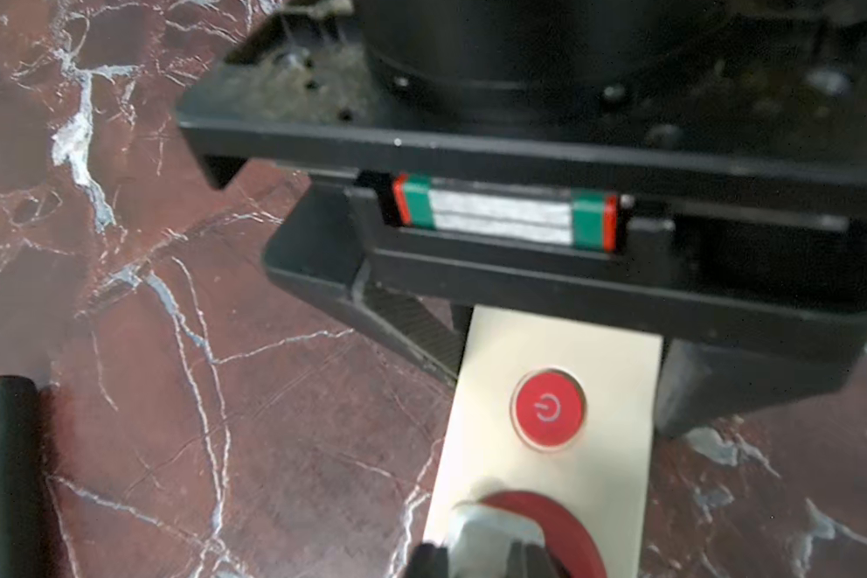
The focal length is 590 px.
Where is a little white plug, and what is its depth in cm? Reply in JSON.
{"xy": [474, 531], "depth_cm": 10.3}
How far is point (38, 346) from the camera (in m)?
0.218
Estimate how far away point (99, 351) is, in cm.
21.0
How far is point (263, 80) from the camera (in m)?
0.087
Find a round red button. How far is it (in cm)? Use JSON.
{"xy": [549, 410], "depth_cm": 13.3}
